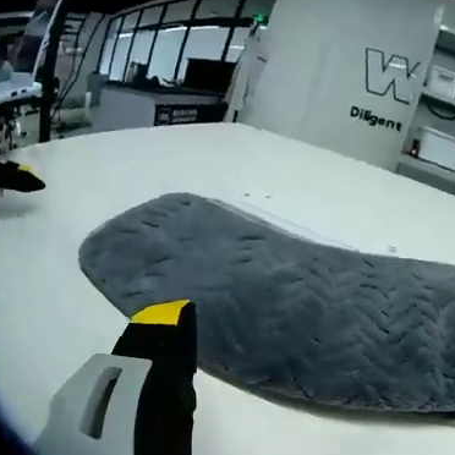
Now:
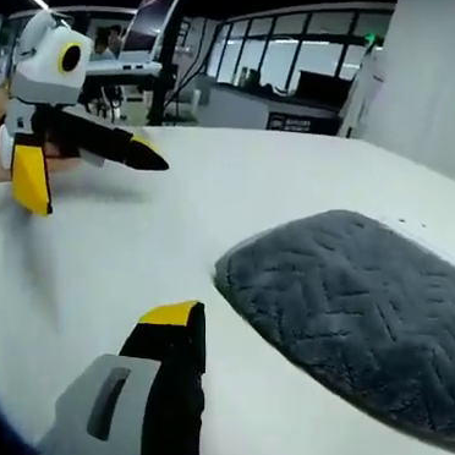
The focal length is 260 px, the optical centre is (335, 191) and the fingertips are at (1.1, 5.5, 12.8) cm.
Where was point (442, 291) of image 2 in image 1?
[252, 253]
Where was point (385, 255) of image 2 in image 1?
[202, 226]
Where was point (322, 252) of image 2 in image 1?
[146, 229]
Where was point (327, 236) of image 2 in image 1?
[153, 216]
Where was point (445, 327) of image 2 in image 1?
[247, 286]
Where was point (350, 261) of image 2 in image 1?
[166, 235]
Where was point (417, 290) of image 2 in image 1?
[224, 254]
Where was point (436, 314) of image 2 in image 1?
[239, 274]
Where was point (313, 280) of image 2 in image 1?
[140, 254]
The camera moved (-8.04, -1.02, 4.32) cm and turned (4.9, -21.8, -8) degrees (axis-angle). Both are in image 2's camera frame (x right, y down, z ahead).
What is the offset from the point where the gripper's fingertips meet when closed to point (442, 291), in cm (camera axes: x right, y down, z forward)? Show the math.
In image 1: (252, 253)
Lens distortion: too large to triangulate
Estimated depth ~ 17.9 cm
Right of the camera ~ 8.3 cm
Down from the camera ~ 7.8 cm
Offset = (right, down, depth) - fingertips = (8.3, 7.8, 17.9) - (1.1, 5.5, 12.8) = (7.2, 2.3, 5.1) cm
Is that point where the fingertips would close? no
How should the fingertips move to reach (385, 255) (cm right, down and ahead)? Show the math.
In image 1: (202, 226)
Lens distortion: too large to triangulate
Estimated depth ~ 20.6 cm
Right of the camera ~ 4.2 cm
Down from the camera ~ 5.2 cm
Offset = (right, down, depth) - fingertips = (4.2, 5.2, 20.6) - (1.1, 5.5, 12.8) = (3.1, -0.3, 7.8) cm
Is that point where the fingertips would close? no
